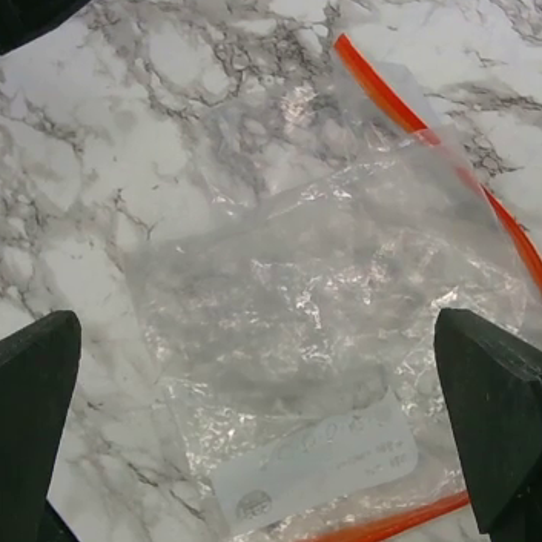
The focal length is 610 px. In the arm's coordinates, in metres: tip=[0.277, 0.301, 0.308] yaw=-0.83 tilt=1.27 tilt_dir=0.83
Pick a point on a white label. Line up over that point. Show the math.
White label: at (320, 467)
Spot straight below the gripper: (391, 425)
Gap right in the picture ≈ -0.051 m
Gap up in the picture ≈ -0.026 m
Picture right, in the arm's axes = (cos(yaw), sin(yaw)) = (cos(-0.83), sin(-0.83)) = (0.675, -0.738)
Picture up, in the arm's axes = (-sin(yaw), cos(yaw)) = (0.738, 0.675)
Move = gap right × picture right + gap up × picture up = -0.051 × (0.675, -0.738) + (-0.026) × (0.738, 0.675) = (-0.054, 0.020) m
New position = tip + move = (0.277, 0.301) + (-0.054, 0.020) = (0.223, 0.321) m
Distance to move = √((-0.054)² + 0.020²) = 0.058 m
Lined up to begin with (within 0.02 m)? 0.058 ≥ 0.02, so no
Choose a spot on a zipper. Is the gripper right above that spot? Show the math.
Zipper: at (524, 244)
Spot straight below the gripper: (391, 425)
Gap right in the picture ≈ 0.102 m
Gap up in the picture ≈ 0.116 m
Picture right, in the arm's axes = (cos(yaw), sin(yaw)) = (cos(-0.83), sin(-0.83)) = (0.675, -0.738)
Picture up, in the arm's axes = (-sin(yaw), cos(yaw)) = (0.738, 0.675)
Move = gap right × picture right + gap up × picture up = 0.102 × (0.675, -0.738) + 0.116 × (0.738, 0.675) = (0.154, 0.003) m
New position = tip + move = (0.277, 0.301) + (0.154, 0.003) = (0.431, 0.304) m
Distance to move = √(0.154² + 0.003²) = 0.154 m
Lined up (within 0.02 m)? 0.154 ≥ 0.02, so no
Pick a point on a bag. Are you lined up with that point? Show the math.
Bag: at (312, 321)
Spot straight below the gripper: (391, 425)
Gap right in the picture ≈ -0.052 m
Gap up in the picture ≈ 0.076 m
Picture right, in the arm's axes = (cos(yaw), sin(yaw)) = (cos(-0.83), sin(-0.83)) = (0.675, -0.738)
Picture up, in the arm's axes = (-sin(yaw), cos(yaw)) = (0.738, 0.675)
Move = gap right × picture right + gap up × picture up = -0.052 × (0.675, -0.738) + 0.076 × (0.738, 0.675) = (0.021, 0.090) m
New position = tip + move = (0.277, 0.301) + (0.021, 0.090) = (0.298, 0.391) m
Distance to move = √(0.021² + 0.090²) = 0.092 m
Lined up (within 0.02 m)? 0.092 ≥ 0.02, so no
